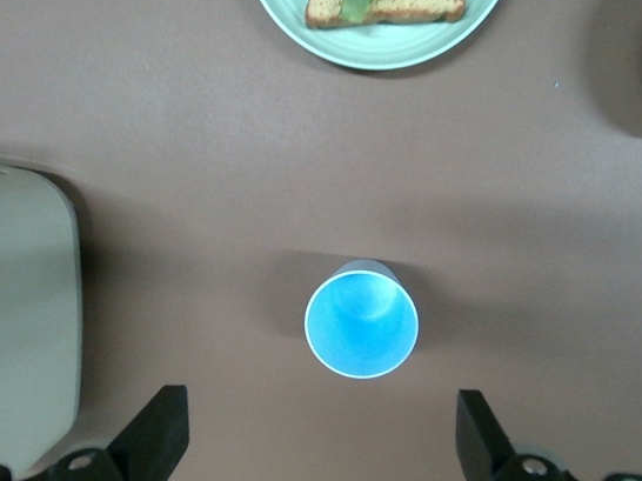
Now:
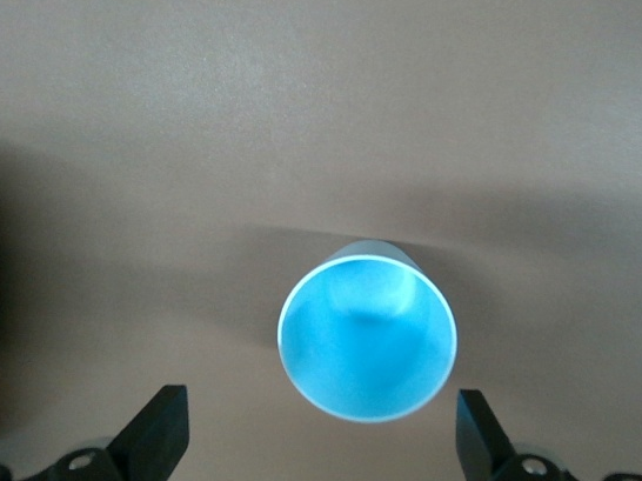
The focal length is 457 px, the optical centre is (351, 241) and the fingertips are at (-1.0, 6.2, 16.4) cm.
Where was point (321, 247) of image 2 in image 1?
[330, 265]
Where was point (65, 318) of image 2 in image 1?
[142, 316]
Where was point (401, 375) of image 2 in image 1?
[385, 351]
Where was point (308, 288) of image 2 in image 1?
[323, 295]
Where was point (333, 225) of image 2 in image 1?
[338, 248]
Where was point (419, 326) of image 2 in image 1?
[397, 318]
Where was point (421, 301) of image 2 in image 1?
[398, 302]
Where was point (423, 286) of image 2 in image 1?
[399, 292]
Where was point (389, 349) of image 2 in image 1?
[378, 335]
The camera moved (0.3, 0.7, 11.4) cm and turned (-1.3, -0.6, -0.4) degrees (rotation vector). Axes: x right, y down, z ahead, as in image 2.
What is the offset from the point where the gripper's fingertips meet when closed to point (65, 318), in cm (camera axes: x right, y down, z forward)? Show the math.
In image 1: (142, 316)
Lens distortion: small
Without the rotation = (142, 316) rotated by (1.3, 0.6, 0.4) degrees = (148, 304)
Shift in x = 148 - 65 = 83 px
Pixels from centre = 148 - 351 = -203 px
Depth = (focal length × move right - pixels from centre × move ahead) / shift = (457 × 0.3 - (-203) × 11.4) / 83 = (137.1 - (-2314.2)) / 83 = 2451.3 / 83 = 29.5 cm
Right of the camera ≈ -18.7 cm
Down from the camera ≈ 5.0 cm
Offset = (right, down, depth) - fingertips = (-18.7, 5.0, 29.5) - (-1.0, 6.2, 16.4) = (-17.7, -1.2, 13.1) cm
Between the fingers? no
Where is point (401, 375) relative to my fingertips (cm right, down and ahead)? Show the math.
In image 1: (385, 351)
Lens distortion: small
Without the rotation = (385, 351) rotated by (1.3, 0.6, 0.4) degrees = (389, 340)
Shift in y = 340 - 375 = -35 px
Pixels from centre = 340 - 241 = 99 px
Depth = (focal length × move down - pixels from centre × move ahead) / shift = (457 × 0.7 - 99 × 11.4) / (-35) = (319.9 - 1128.6) / (-35) = -808.7 / (-35) = 23.1 cm
Right of the camera = (x - centre x) × depth / focal length = (401 - 351) × 23.1 / 457 = 2.5 cm
Down from the camera = (y - centre y) × depth / focal length = (375 - 241) × 23.1 / 457 = 6.8 cm
Offset = (right, down, depth) - fingertips = (2.5, 6.8, 23.1) - (-1.0, 6.2, 16.4) = (3.5, 0.6, 6.7) cm
Between the fingers? no
